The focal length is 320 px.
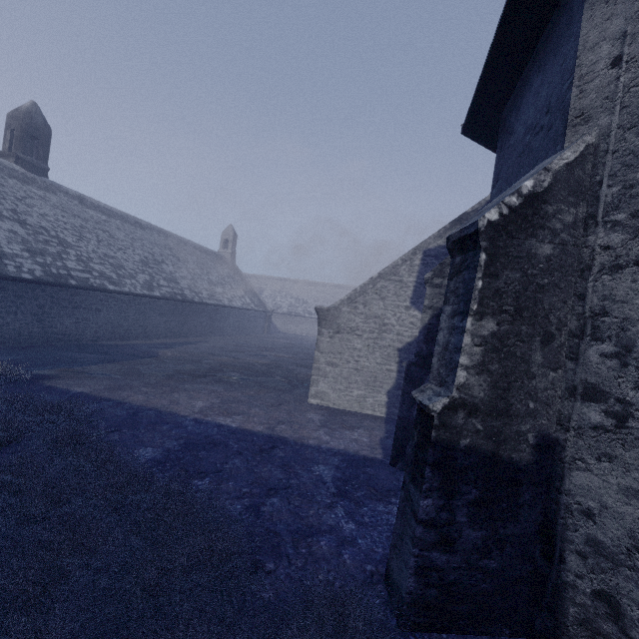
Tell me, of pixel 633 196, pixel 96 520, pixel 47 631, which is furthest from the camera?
pixel 96 520

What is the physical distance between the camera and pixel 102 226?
70.6 feet

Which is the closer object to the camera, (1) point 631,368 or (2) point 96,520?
(1) point 631,368

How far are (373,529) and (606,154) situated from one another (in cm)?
529

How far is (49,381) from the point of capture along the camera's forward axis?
9328 millimetres

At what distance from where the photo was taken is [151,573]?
2.98 meters

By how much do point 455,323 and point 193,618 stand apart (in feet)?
11.6

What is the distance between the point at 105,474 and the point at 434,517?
4.29m

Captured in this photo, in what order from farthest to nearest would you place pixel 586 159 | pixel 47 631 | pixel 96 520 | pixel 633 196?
1. pixel 96 520
2. pixel 586 159
3. pixel 633 196
4. pixel 47 631

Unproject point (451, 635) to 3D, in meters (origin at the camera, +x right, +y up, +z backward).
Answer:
(1.31, -3.12, -3.15)

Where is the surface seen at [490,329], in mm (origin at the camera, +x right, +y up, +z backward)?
(1686, -103, -3146)

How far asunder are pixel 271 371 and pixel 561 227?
1371 centimetres

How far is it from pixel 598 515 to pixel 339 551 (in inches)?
111

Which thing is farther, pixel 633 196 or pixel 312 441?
pixel 312 441

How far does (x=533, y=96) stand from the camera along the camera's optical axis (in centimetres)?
460

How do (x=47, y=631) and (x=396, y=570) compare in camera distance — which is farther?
(x=396, y=570)

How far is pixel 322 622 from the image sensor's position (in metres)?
2.73

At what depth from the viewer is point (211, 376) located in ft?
41.9

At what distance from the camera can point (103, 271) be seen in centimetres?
1792

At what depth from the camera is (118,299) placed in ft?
59.3

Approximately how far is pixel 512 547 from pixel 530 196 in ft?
11.5

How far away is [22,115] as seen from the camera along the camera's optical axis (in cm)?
1802

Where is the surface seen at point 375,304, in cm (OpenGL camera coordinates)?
(187, 51, -1057)
